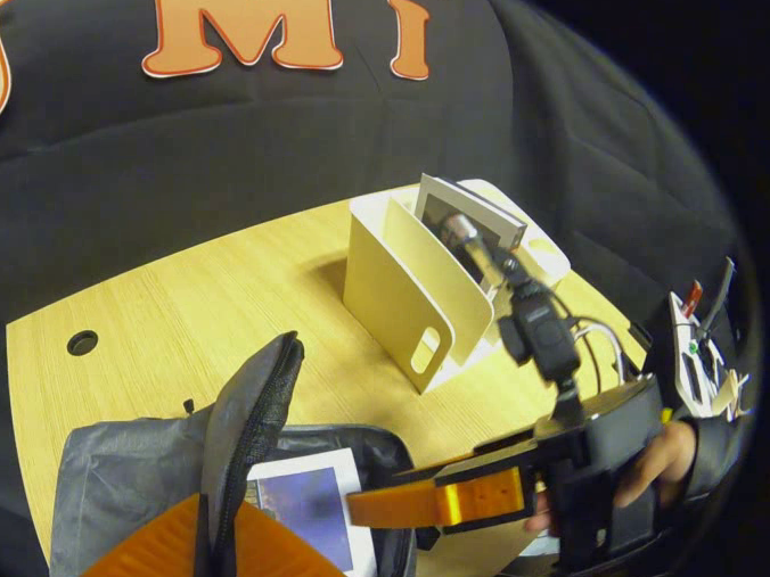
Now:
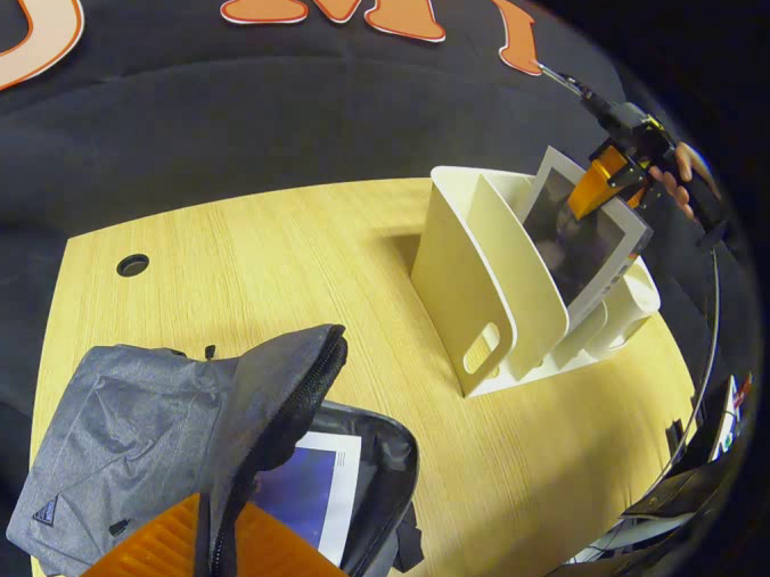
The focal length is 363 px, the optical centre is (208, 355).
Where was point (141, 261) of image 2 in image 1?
[90, 337]
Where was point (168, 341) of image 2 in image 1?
[143, 411]
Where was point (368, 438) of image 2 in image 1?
[357, 448]
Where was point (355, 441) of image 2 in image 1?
[346, 452]
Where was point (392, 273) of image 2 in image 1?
[327, 303]
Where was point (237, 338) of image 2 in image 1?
[207, 393]
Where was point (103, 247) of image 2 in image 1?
[46, 329]
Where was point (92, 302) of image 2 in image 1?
[52, 386]
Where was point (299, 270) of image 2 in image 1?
[241, 317]
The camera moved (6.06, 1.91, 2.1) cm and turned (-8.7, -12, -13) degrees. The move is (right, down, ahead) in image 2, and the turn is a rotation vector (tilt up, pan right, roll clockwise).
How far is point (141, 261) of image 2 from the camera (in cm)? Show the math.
Same point in image 1: (90, 337)
Lens distortion: too large to triangulate
Estimated depth ≈ 60.0 cm
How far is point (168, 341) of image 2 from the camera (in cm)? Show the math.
Same point in image 1: (143, 411)
Lens distortion: too large to triangulate
Estimated depth ≈ 49.6 cm
